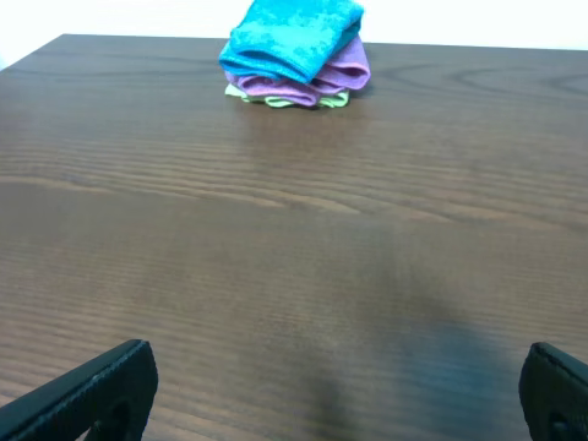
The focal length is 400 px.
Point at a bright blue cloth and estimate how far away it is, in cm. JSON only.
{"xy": [292, 32], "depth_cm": 39.0}
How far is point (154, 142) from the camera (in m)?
0.402
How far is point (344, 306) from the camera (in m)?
0.262
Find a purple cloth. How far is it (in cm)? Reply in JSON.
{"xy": [344, 74], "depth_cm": 42.5}
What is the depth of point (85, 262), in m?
0.294
